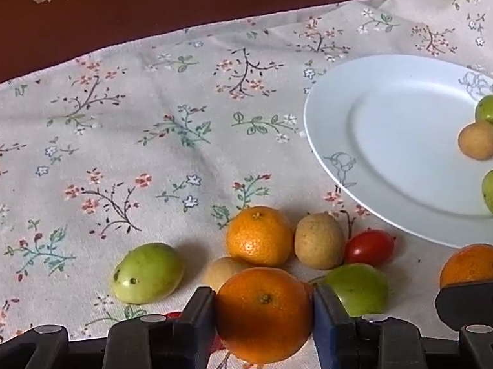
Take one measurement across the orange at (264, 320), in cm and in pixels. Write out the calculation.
Actual size ≈ 3.1 cm
Opposite edges: (260, 268), (268, 363)
Size in the image = √((268 − 260)² + (363 − 268)²) = 95 px
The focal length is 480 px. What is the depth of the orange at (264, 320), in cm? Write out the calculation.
Depth = focal length × actual size ÷ size in the image = 480 × 3.1 ÷ 95 = 15.7 cm
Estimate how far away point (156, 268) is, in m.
0.222
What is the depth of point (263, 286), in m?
0.147
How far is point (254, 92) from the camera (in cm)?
36.2
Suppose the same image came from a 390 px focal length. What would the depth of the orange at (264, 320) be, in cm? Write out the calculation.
Depth = focal length × actual size ÷ size in the image = 390 × 3.1 ÷ 95 = 12.7 cm
